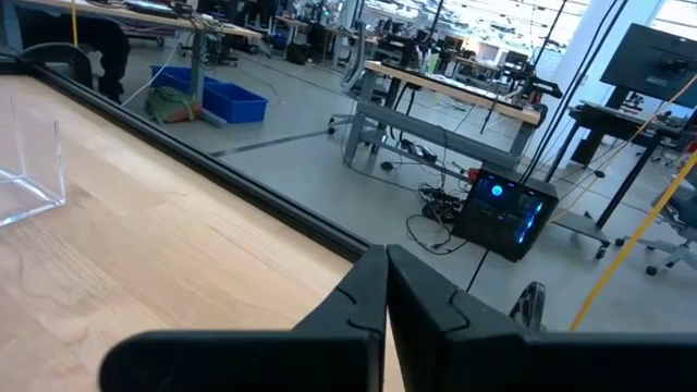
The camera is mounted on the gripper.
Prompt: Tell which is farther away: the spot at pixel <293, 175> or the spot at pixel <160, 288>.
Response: spot at pixel <293, 175>

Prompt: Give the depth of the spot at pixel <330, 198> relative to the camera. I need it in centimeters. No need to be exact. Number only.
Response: 229

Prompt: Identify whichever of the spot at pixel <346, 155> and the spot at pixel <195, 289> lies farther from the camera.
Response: spot at pixel <346, 155>

